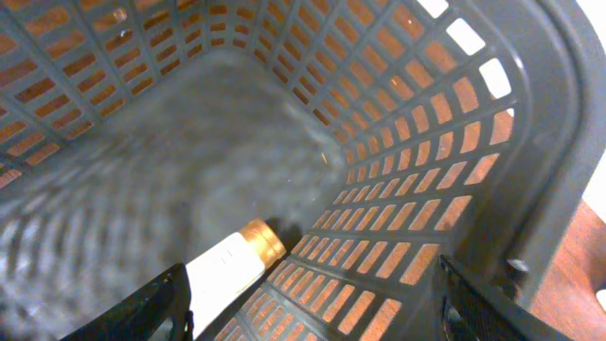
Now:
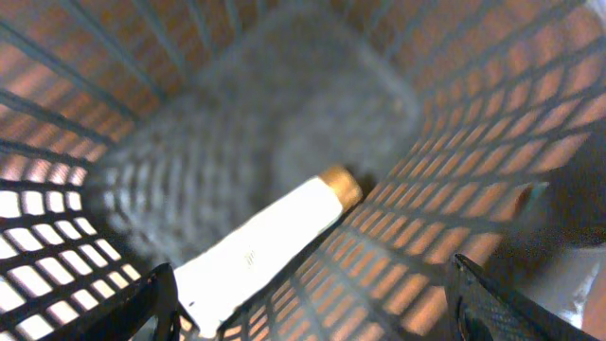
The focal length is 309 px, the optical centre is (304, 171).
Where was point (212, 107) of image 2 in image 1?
[124, 155]
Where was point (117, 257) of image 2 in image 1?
out of view
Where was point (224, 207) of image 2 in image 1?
[133, 268]
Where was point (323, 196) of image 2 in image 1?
[242, 256]
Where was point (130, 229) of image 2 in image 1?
[3, 303]
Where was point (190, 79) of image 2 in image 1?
[99, 124]
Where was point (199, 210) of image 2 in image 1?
[101, 273]
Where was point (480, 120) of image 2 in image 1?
[394, 175]
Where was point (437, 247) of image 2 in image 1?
[350, 315]
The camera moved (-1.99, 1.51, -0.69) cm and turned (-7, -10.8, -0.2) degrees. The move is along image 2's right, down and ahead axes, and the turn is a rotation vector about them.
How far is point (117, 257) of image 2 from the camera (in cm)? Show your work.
Match in image 1: out of view, so can't triangulate
Depth by eye ≈ 30.0 cm
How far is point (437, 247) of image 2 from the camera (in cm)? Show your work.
Match in image 1: (350, 315)
Lens distortion: small
Without the rotation = (350, 315) rotated by (7, 10.8, 0.2) degrees = (408, 277)
Shift in y = 277 − 247 = 30 px
Pixels from centre = 277 − 171 = 106 px
Depth = (focal length × move down − pixels from centre × move ahead) ÷ shift = (309 × 1.51 − 106 × (-0.69)) ÷ 30 = (466.59 − (-73.14)) ÷ 30 = 539.73 ÷ 30 = 18.0 cm
